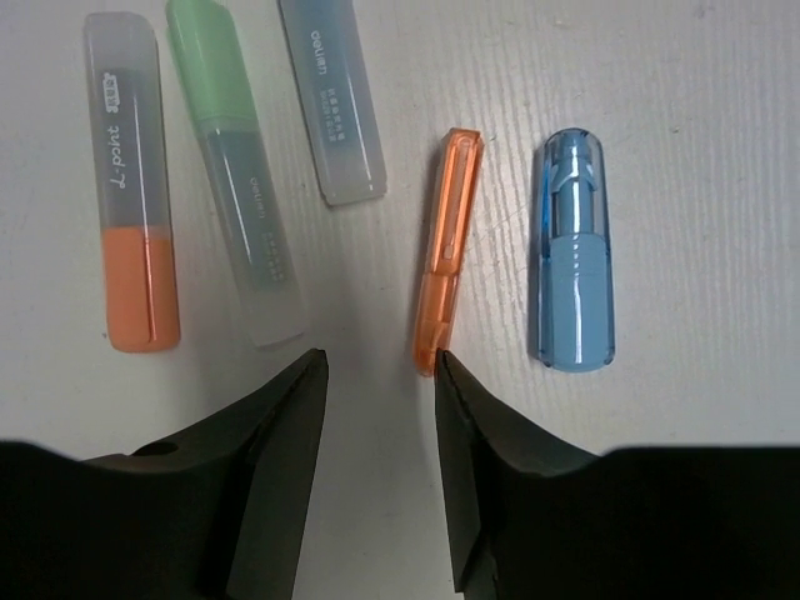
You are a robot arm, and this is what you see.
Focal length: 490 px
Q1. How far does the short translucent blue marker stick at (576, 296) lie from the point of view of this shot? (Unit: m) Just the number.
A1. 0.169

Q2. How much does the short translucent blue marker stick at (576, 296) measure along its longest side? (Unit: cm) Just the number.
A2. 8.5

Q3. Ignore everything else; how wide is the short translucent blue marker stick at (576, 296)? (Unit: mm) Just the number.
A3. 24

